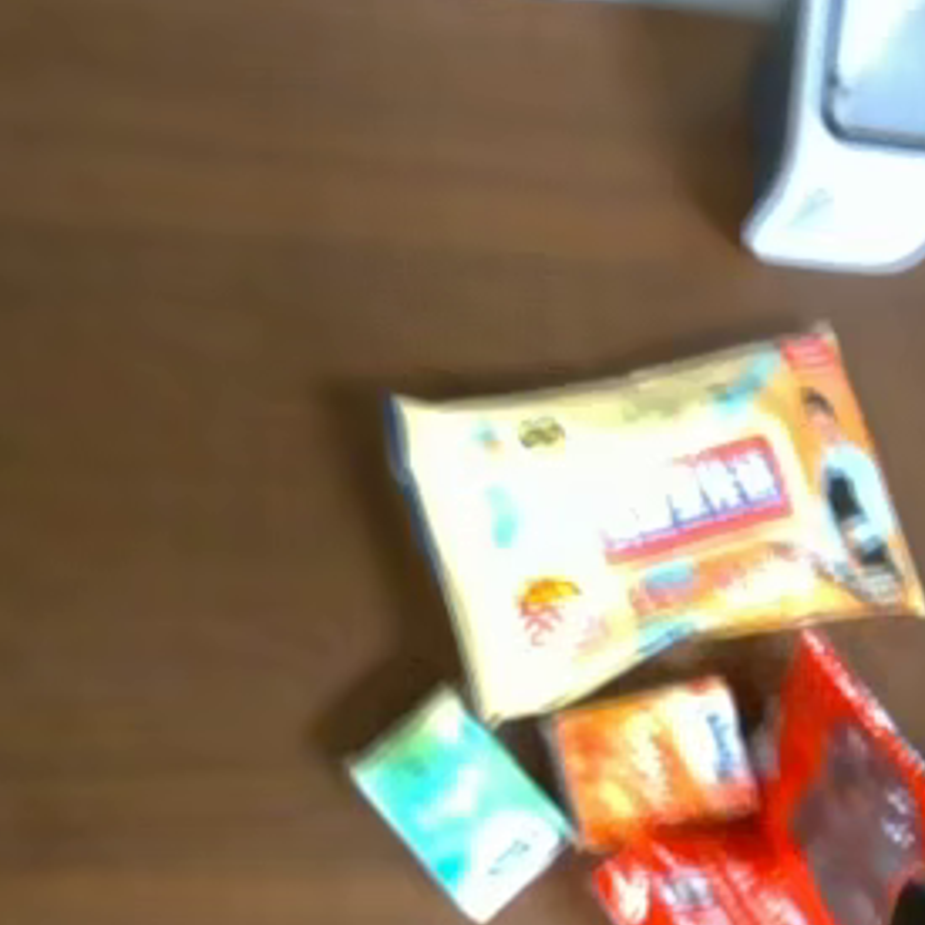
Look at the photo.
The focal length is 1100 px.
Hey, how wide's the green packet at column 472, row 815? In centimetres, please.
5.2 cm, roughly.
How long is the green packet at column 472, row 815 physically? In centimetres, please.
It's about 7.9 cm long.
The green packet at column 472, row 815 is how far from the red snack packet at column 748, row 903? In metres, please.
Around 0.106 m, point to point.
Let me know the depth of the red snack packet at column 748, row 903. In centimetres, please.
It's about 40.4 cm away.
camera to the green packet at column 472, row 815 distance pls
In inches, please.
It's about 16.5 in away.
